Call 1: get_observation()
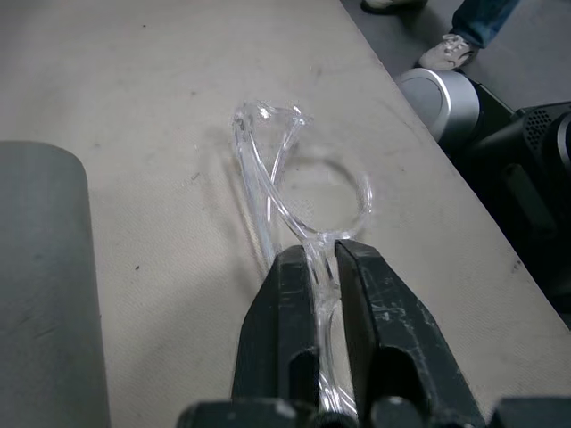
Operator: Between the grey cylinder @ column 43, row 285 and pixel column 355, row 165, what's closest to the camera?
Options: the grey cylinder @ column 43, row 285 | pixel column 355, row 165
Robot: the grey cylinder @ column 43, row 285
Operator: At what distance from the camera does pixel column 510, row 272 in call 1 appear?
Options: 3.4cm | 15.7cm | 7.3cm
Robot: 15.7cm
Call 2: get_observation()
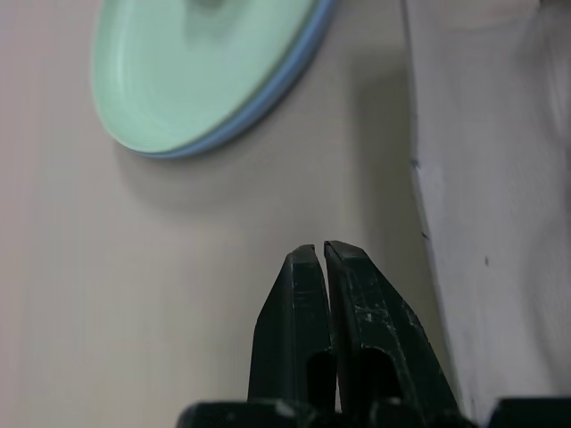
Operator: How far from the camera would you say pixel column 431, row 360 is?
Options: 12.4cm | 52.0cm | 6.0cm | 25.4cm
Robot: 6.0cm
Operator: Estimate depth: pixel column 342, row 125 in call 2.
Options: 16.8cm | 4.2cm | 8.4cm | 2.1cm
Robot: 16.8cm
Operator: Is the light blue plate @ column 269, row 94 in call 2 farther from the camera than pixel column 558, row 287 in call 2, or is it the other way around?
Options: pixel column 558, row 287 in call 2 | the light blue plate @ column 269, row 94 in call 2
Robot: the light blue plate @ column 269, row 94 in call 2
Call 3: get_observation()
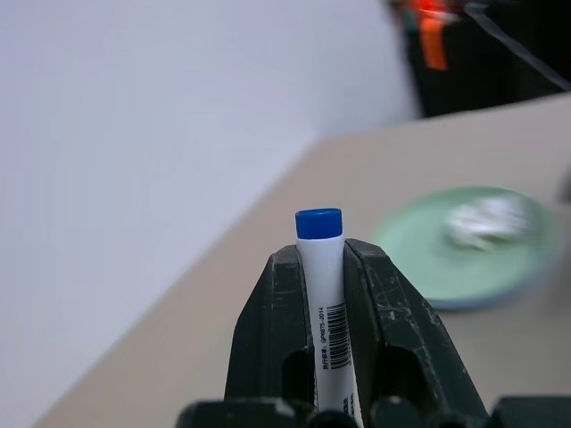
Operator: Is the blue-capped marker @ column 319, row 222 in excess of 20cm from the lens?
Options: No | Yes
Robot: No
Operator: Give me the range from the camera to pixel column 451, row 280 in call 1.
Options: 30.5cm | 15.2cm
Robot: 15.2cm
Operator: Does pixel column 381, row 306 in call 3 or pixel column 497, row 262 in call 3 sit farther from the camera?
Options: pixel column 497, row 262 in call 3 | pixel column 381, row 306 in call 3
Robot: pixel column 497, row 262 in call 3
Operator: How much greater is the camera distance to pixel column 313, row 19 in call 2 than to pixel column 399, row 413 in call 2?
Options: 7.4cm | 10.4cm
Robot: 10.4cm
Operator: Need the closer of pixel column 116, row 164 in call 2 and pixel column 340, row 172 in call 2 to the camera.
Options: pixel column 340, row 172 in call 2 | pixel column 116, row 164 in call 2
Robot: pixel column 340, row 172 in call 2
